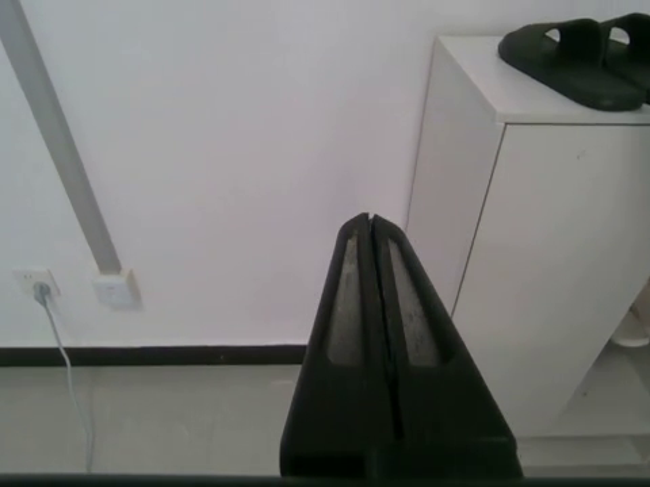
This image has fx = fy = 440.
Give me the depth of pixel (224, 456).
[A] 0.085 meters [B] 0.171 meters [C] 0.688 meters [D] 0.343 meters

[C] 0.688 meters

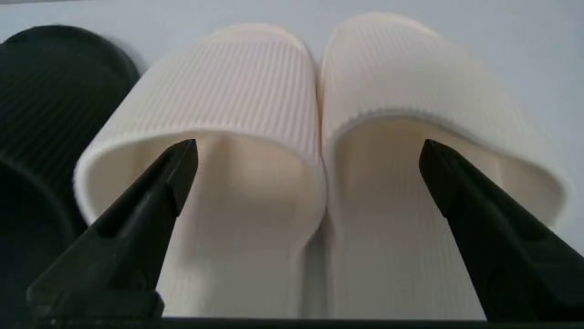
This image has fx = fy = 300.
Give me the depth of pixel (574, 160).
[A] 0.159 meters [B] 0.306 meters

[A] 0.159 meters

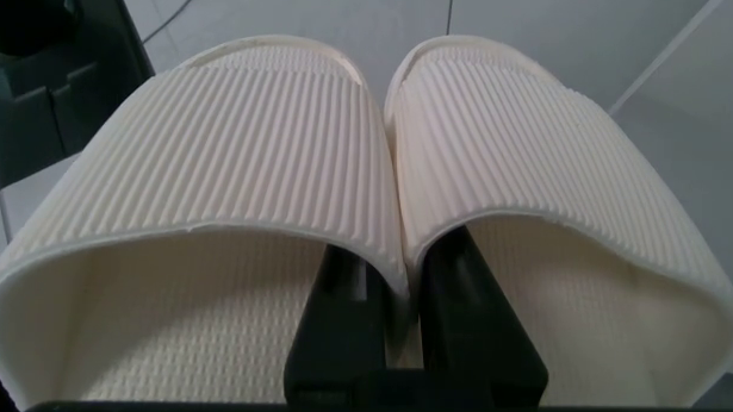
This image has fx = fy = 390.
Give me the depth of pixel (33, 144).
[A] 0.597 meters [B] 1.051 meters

[A] 0.597 meters

